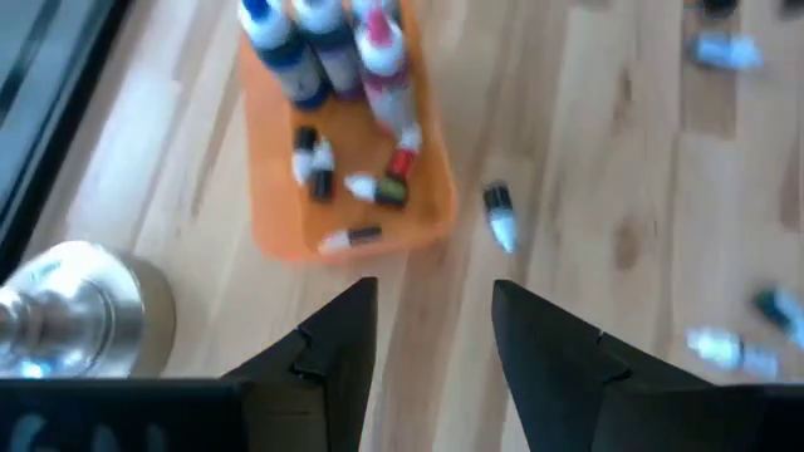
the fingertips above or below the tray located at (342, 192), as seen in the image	Below.
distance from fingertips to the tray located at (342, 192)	228mm.
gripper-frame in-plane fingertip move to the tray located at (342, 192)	Left 61mm, down 27mm.
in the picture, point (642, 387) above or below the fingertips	Below.
